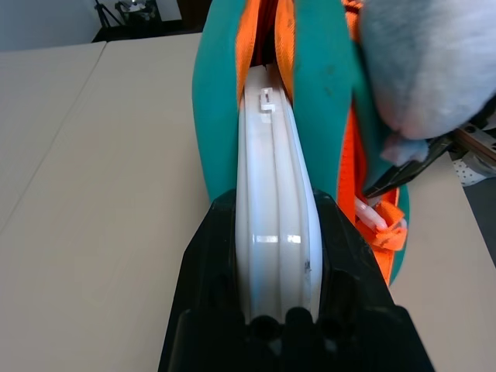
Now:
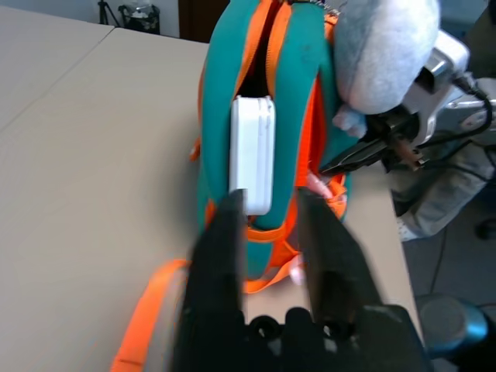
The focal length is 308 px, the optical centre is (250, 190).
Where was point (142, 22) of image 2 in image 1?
[141, 14]
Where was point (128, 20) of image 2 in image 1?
[127, 16]
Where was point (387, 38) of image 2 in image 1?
[456, 52]
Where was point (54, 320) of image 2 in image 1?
out of view
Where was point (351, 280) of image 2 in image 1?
on the gripper
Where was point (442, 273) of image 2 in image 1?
out of view
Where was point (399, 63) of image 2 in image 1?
[480, 78]
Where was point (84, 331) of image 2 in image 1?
out of view
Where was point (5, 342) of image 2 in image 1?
out of view
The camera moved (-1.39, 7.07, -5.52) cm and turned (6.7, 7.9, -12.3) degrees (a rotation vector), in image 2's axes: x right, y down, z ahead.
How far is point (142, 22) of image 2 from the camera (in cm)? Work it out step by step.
In image 1: (141, 14)
Lens distortion: small
Corrected for the turn = (141, 14) rotated by (-6.7, -7.9, 12.3) degrees = (136, 29)
Parallax in y = 29 - 22 = 7 px, too small to triangulate
Depth ~ 204.0 cm
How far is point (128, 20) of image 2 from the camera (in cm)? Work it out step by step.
In image 1: (127, 16)
Lens distortion: small
Corrected for the turn = (127, 16) rotated by (-6.7, -7.9, 12.3) degrees = (122, 26)
Parallax in x = 122 - 128 = -6 px, too small to triangulate
Depth ~ 205.0 cm
